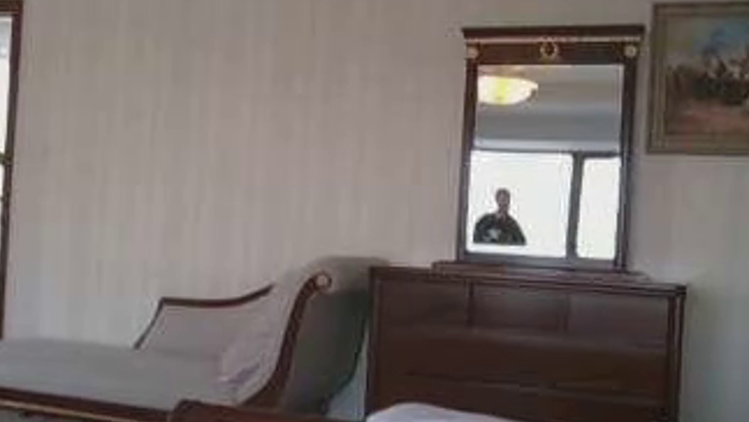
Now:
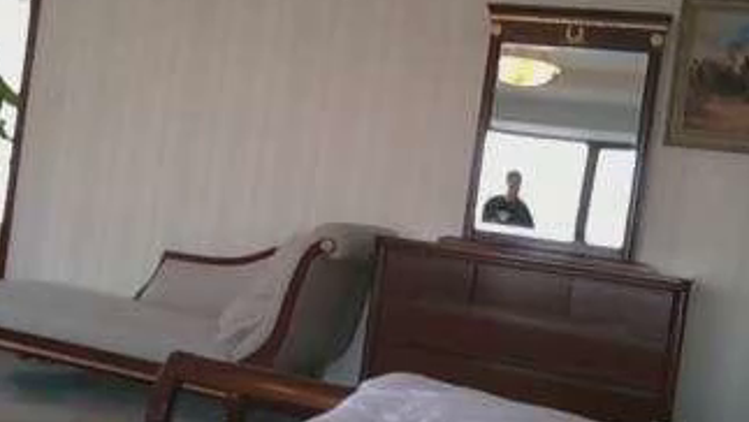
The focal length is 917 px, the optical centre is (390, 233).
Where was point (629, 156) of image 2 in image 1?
[614, 165]
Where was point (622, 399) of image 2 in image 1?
[626, 411]
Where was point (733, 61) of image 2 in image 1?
[708, 66]
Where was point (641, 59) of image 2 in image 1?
[616, 70]
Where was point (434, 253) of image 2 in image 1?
[429, 279]
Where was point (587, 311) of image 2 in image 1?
[585, 325]
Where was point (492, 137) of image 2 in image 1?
[478, 157]
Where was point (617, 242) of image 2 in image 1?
[610, 252]
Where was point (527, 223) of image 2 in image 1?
[519, 240]
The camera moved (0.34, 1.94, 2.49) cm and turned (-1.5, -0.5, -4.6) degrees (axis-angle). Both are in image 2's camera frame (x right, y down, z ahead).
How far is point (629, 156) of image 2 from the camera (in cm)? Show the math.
Same point in image 1: (614, 165)
Lens distortion: small
Corrected for the turn = (614, 165) rotated by (1.5, 0.5, 4.6) degrees = (629, 159)
Disparity in y = 159 − 156 = 3 px, too small to triangulate
Depth by eye ≈ 361.1 cm
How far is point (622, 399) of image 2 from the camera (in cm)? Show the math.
Same point in image 1: (626, 411)
Lens distortion: small
Corrected for the turn = (626, 411) rotated by (1.5, 0.5, 4.6) degrees = (619, 405)
Disparity in y = 405 − 399 = 6 px, too small to triangulate
Depth by eye ≈ 317.6 cm
